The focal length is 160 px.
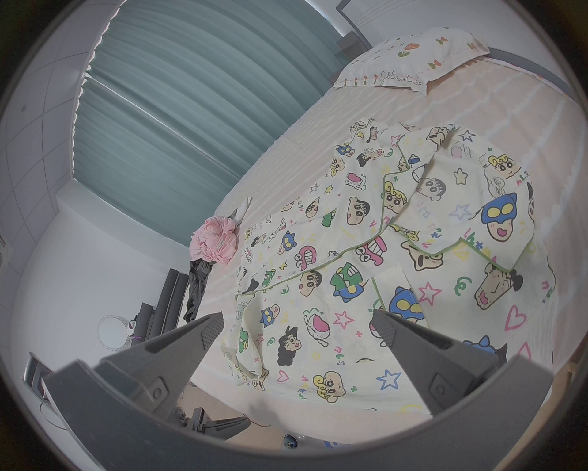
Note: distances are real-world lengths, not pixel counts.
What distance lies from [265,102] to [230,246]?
130.3 cm

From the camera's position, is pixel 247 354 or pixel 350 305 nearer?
pixel 350 305

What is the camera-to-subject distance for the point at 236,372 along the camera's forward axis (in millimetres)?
243

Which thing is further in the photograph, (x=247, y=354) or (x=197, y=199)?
(x=197, y=199)

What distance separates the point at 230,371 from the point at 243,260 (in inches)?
12.03

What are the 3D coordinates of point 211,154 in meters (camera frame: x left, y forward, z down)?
(0.833, 1.391, -0.819)

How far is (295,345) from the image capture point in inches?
8.35

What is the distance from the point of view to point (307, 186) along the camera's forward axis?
1.362 ft

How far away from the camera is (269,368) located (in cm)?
21.8

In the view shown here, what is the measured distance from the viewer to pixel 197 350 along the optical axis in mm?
61

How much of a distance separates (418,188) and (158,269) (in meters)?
2.952

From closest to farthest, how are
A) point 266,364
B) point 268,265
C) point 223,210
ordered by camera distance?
point 266,364, point 268,265, point 223,210

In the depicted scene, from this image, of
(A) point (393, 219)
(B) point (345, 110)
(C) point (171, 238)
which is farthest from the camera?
(C) point (171, 238)

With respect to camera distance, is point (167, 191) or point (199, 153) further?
point (167, 191)

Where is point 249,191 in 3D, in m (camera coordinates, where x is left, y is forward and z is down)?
(0.258, 0.882, -0.258)

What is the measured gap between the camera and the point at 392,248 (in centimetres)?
17.8

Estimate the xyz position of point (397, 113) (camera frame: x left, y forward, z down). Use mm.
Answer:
(-249, 277, -293)

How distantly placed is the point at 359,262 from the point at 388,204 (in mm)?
91

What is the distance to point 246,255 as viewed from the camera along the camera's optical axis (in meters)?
0.468

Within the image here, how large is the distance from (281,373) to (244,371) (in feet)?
0.295

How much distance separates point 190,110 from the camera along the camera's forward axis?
1044 mm

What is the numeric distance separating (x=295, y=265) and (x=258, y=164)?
3.416 ft

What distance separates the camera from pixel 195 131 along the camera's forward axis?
3.922 ft
